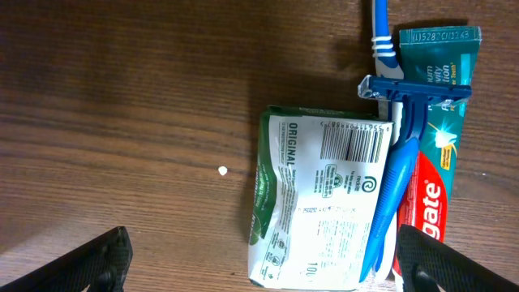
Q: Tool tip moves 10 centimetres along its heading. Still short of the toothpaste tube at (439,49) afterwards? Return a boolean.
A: false
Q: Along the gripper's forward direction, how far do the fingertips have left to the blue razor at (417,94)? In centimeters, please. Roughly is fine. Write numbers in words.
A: four centimetres
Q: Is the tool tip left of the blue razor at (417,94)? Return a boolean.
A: true
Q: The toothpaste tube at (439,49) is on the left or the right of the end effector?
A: right
